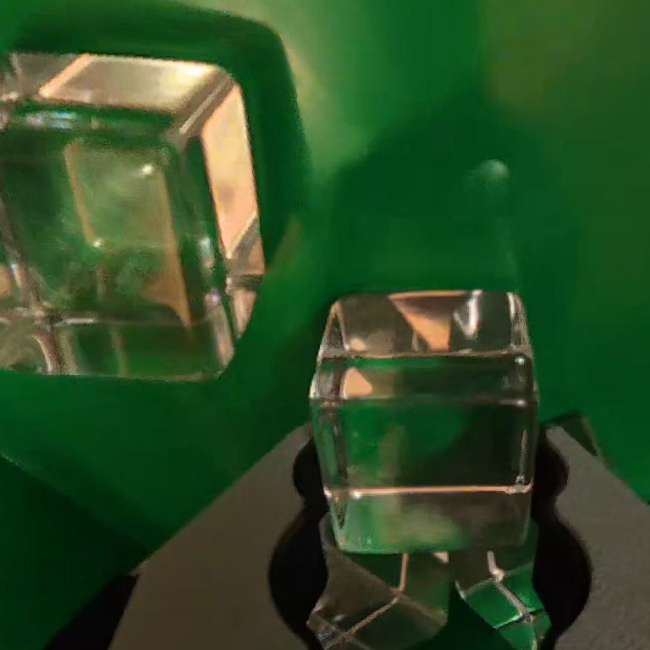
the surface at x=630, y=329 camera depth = 13.9 centimeters.
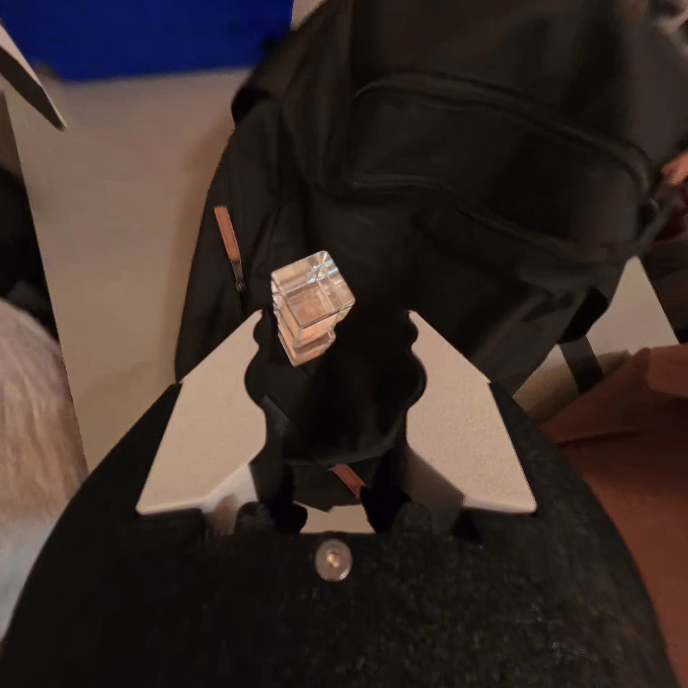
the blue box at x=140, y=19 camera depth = 31.7 centimeters.
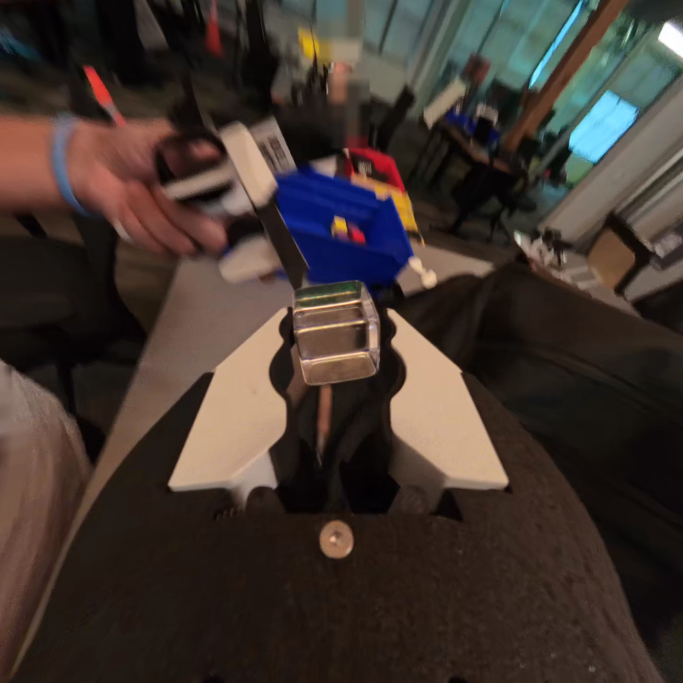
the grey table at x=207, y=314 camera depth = 37.8 centimeters.
